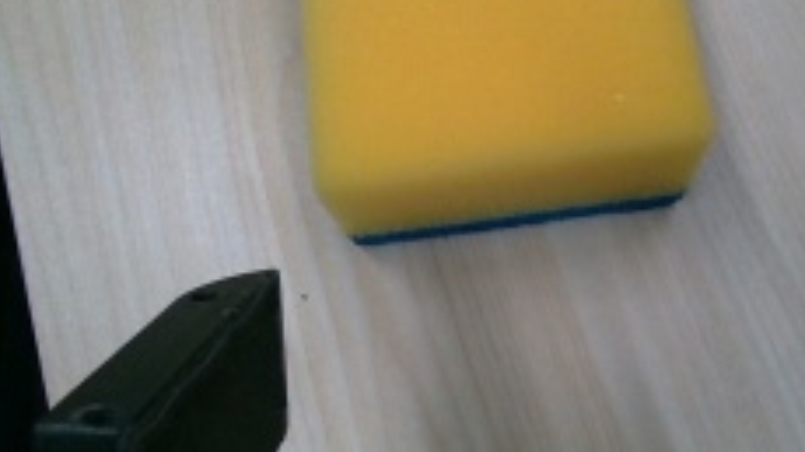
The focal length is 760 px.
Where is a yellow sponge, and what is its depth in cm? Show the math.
Pixel: (512, 103)
Opposite edges: (304, 41), (689, 15)
Apparent span = √((689 - 304)² + (41 - 15)²) = 386 px
Actual span ≈ 6.9 cm
Depth = focal length · actual span / apparent span = 760 · 6.9 / 386 = 13.6 cm
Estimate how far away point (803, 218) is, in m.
0.158
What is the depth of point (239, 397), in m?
0.076
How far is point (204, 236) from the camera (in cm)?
16.2
